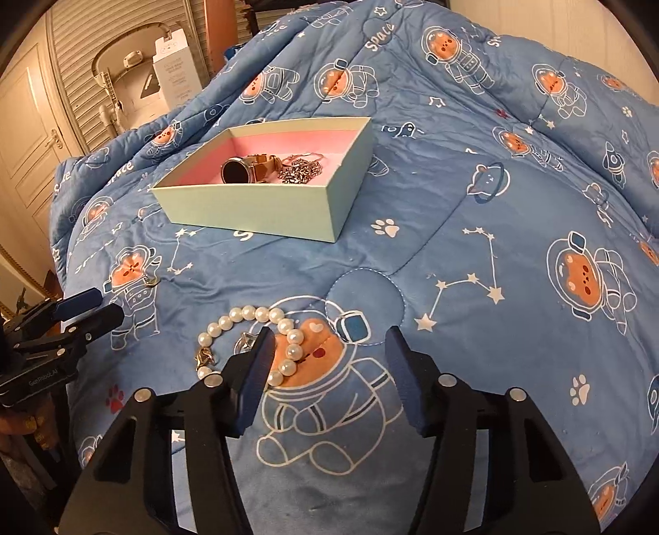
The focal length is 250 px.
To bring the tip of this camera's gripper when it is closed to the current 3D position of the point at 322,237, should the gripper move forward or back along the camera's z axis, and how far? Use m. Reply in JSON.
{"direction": "forward", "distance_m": 0.056}

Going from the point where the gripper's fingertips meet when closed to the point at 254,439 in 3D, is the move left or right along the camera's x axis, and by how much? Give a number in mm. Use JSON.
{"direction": "left", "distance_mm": 40}

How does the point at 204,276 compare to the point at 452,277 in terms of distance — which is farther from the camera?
the point at 204,276

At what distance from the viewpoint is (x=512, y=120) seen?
0.273 meters

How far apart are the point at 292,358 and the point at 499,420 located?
109 mm

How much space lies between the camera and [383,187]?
227 millimetres

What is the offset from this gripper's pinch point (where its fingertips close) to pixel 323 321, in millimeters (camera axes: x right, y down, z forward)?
(-4, -2, 23)

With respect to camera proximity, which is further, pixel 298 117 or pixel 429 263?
pixel 298 117

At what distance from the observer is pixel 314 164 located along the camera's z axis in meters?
0.268

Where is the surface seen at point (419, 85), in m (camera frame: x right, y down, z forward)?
(0.146, -0.290, 0.312)

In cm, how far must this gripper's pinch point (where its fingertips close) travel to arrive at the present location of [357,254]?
7.0

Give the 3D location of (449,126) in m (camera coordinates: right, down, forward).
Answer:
(0.174, -0.200, 0.293)

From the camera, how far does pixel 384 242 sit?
184 mm

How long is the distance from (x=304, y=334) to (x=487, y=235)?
158mm

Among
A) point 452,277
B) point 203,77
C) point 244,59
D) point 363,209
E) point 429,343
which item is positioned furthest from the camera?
point 203,77

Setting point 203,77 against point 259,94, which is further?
point 203,77

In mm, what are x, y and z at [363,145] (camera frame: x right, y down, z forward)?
(34, -116, 222)

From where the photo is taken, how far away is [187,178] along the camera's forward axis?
9.99 inches

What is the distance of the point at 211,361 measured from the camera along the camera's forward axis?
13.8 cm

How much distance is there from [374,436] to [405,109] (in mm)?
402

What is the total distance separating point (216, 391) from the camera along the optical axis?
6.6cm

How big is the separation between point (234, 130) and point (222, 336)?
0.920 feet

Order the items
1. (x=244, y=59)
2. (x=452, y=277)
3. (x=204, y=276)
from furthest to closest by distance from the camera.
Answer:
(x=244, y=59) > (x=204, y=276) > (x=452, y=277)

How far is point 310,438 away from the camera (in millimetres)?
104

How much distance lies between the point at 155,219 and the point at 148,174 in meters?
0.186

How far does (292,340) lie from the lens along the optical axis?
0.142m

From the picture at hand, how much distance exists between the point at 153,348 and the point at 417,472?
0.599ft
